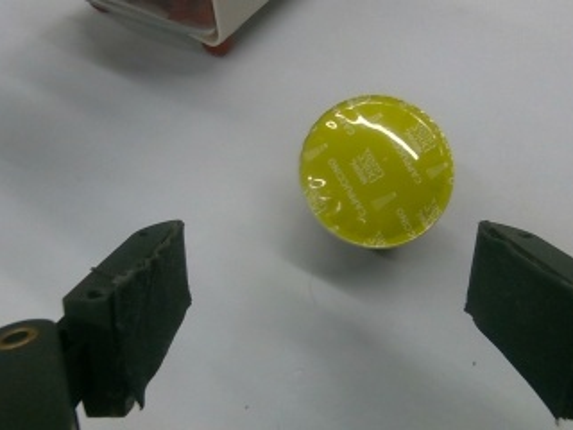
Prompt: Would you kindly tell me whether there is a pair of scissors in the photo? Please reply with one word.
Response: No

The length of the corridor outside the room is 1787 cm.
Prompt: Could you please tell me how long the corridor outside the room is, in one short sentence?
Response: The corridor outside the room is 1787 cm long.

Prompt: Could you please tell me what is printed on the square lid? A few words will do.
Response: The lid is round, not square.

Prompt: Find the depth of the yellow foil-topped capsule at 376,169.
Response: I'd say 13.0 centimeters.

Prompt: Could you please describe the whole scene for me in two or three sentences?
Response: A round item with a shiny yellow-green printed lid sits on a plain, pale surface between two dark gripper fingers. At the top left, part of a whitish object with a reddish foot is visible.

